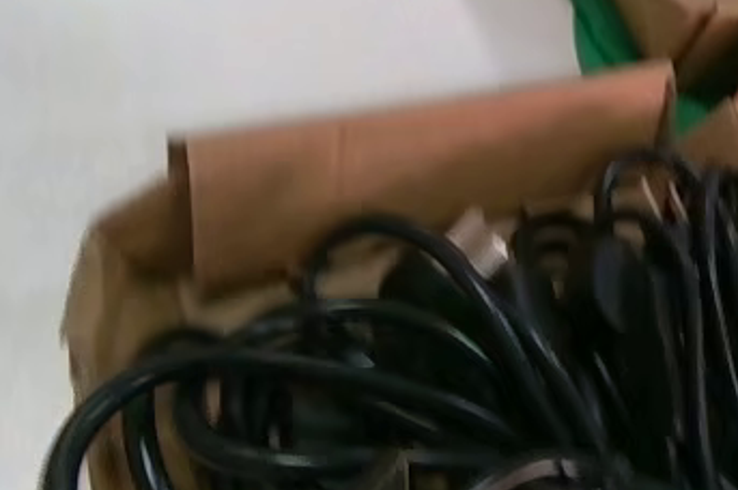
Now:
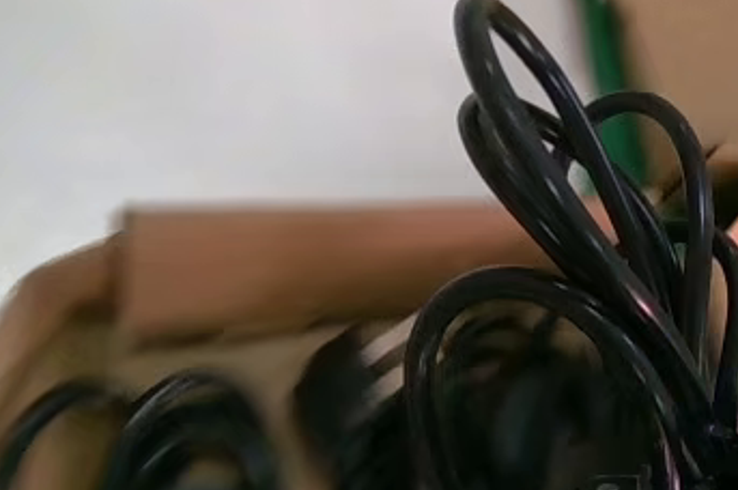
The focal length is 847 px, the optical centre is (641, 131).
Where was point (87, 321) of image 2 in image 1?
[145, 280]
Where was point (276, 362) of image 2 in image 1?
[354, 287]
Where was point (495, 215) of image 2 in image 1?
[534, 95]
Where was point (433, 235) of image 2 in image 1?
[477, 126]
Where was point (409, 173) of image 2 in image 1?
[418, 99]
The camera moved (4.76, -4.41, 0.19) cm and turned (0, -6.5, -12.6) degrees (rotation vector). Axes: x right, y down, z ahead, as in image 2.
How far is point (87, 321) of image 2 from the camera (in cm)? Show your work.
In image 1: (145, 280)
Lens distortion: too large to triangulate
Depth by eye ≈ 25.3 cm
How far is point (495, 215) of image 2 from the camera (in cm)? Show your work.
In image 1: (534, 95)
Lens distortion: small
With the camera's turn undone = (534, 95) rotated by (0, 6.5, 12.6) degrees = (640, 83)
Disparity in x = 640 - 495 = 145 px
Pixels from centre = 640 - 641 = -1 px
Depth = (focal length * move right - pixels from centre * move ahead) / disparity = (847 * 4.76 - (-1) * 0.19) / 145 = (4031.72 - (-0.19)) / 145 = 4031.91 / 145 = 27.8 cm
